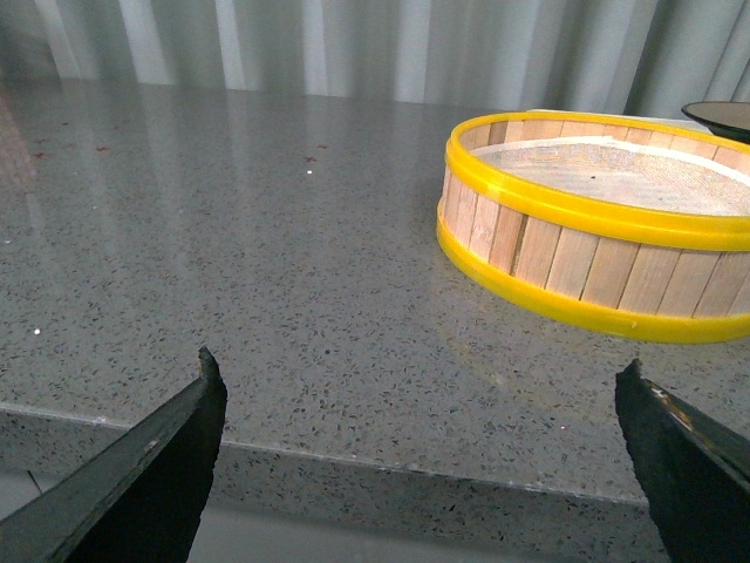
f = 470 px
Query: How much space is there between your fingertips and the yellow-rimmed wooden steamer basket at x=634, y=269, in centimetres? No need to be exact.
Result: 17
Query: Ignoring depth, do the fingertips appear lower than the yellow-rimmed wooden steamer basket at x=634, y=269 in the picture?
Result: yes
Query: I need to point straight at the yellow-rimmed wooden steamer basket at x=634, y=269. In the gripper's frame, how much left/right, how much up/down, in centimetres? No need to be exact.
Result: right: 11 / down: 3
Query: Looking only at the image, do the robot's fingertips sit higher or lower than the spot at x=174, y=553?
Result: higher
